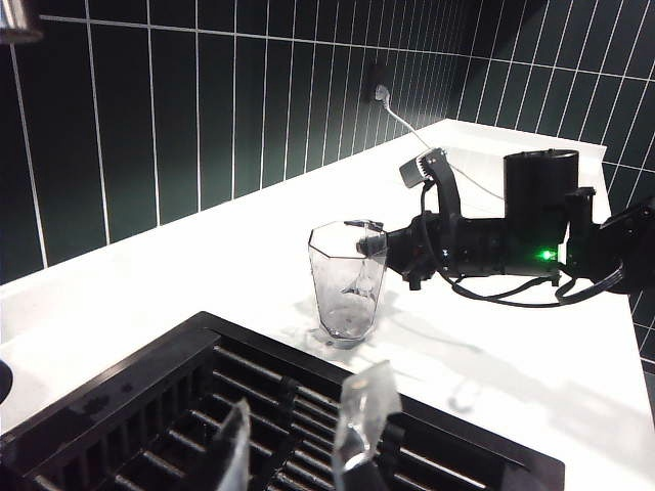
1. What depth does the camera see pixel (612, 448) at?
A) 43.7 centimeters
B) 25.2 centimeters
A
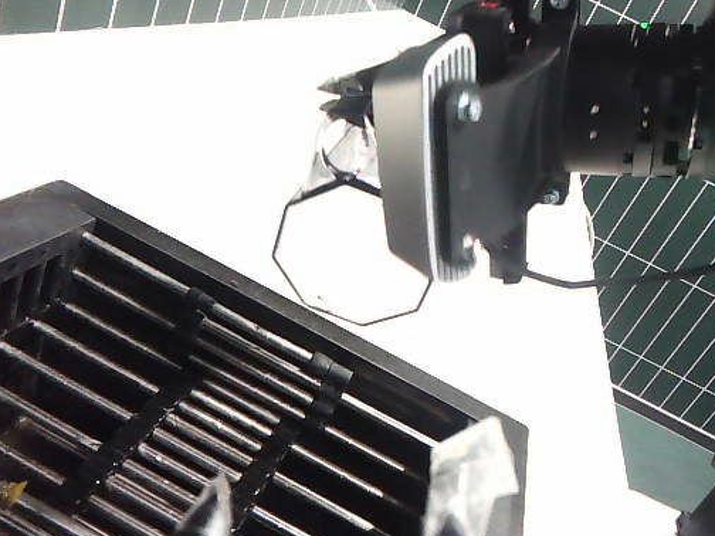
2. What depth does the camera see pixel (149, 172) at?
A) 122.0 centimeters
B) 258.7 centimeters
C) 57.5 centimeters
C
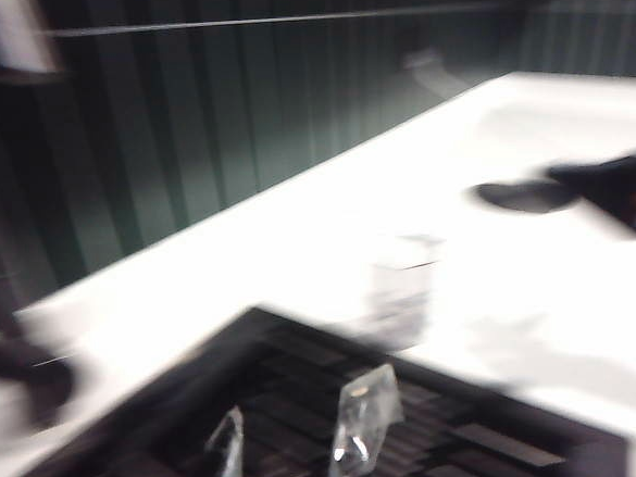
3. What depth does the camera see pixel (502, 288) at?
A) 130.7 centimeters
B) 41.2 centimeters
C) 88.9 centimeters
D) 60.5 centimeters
D
